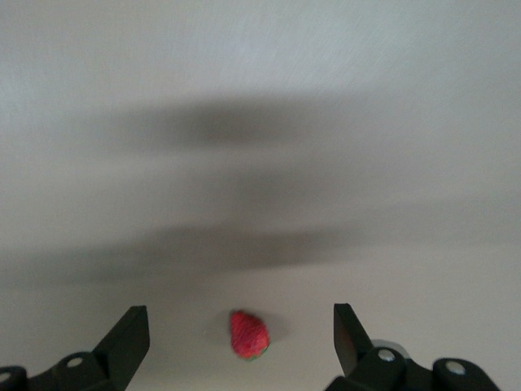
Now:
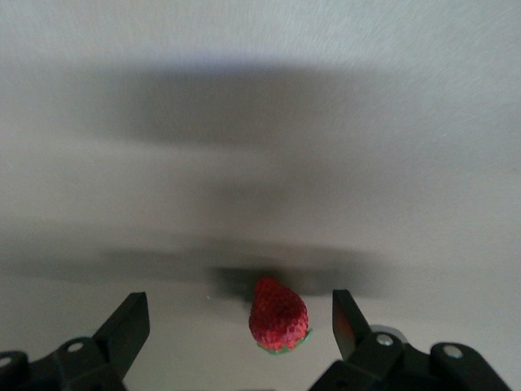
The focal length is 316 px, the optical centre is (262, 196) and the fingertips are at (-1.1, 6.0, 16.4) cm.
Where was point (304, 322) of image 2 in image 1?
[266, 337]
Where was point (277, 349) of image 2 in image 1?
[249, 357]
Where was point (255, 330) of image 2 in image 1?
[233, 345]
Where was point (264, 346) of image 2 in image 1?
[240, 356]
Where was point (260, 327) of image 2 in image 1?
[236, 343]
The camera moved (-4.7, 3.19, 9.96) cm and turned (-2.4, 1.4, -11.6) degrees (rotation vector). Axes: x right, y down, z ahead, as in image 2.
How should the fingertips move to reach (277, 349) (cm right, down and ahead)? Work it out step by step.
Same point in image 1: (249, 357)
Lens distortion: small
Corrected for the turn = (249, 357) rotated by (2.4, -1.4, 11.6) degrees = (211, 335)
Shift in x = 211 − 277 = -66 px
Pixels from centre = 211 − 262 = -51 px
Depth = (focal length × move right − pixels from centre × move ahead) ÷ shift = (316 × (-4.7) − (-51) × 9.96) ÷ (-66) = (-1485.2 − (-507.96)) ÷ (-66) = -977.24 ÷ (-66) = 14.8 cm
Right of the camera = (x − centre x) × depth ÷ focal length = (277 − 262) × 14.8 ÷ 316 = 0.7 cm
Down from the camera = (y − centre y) × depth ÷ focal length = (349 − 196) × 14.8 ÷ 316 = 7.2 cm
From the fingertips = (right, down, depth) − fingertips = (0.7, 7.2, 14.8) − (-1.1, 6.0, 16.4) = (1.8, 1.2, -1.6) cm
Would closing now pinch that exact spot? maybe
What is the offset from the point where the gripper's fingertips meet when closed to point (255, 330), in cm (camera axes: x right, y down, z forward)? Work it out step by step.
Same point in image 1: (233, 345)
Lens distortion: small
Corrected for the turn = (233, 345) rotated by (2.4, -1.4, 11.6) degrees = (198, 320)
Shift in x = 198 − 255 = -57 px
Pixels from centre = 198 − 262 = -64 px
Depth = (focal length × move right − pixels from centre × move ahead) ÷ shift = (316 × (-4.7) − (-64) × 9.96) ÷ (-57) = (-1485.2 − (-637.44)) ÷ (-57) = -847.76 ÷ (-57) = 14.9 cm
Right of the camera = (x − centre x) × depth ÷ focal length = (255 − 262) × 14.9 ÷ 316 = -0.3 cm
Down from the camera = (y − centre y) × depth ÷ focal length = (330 − 196) × 14.9 ÷ 316 = 6.3 cm
From the fingertips = (right, down, depth) − fingertips = (-0.3, 6.3, 14.9) − (-1.1, 6.0, 16.4) = (0.8, 0.3, -1.5) cm
Would closing now pinch that exact spot? yes
